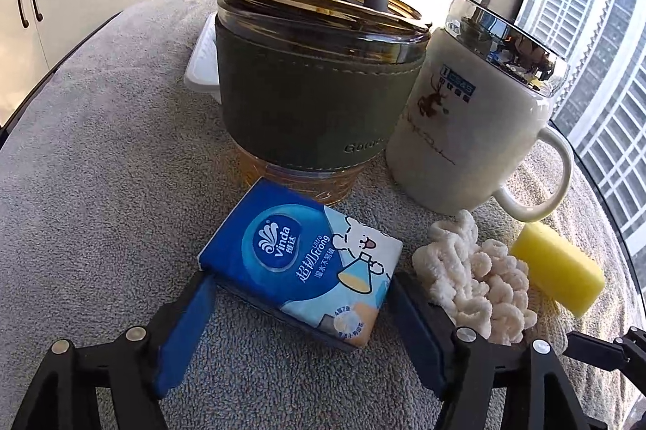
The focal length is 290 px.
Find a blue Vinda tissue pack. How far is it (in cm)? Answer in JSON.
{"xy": [305, 262], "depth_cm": 10.7}
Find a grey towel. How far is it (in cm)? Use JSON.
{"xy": [97, 208], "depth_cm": 13.9}
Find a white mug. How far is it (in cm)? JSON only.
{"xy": [477, 112], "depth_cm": 10.9}
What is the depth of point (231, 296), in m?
0.12
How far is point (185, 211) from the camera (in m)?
0.15
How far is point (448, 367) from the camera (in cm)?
6.1
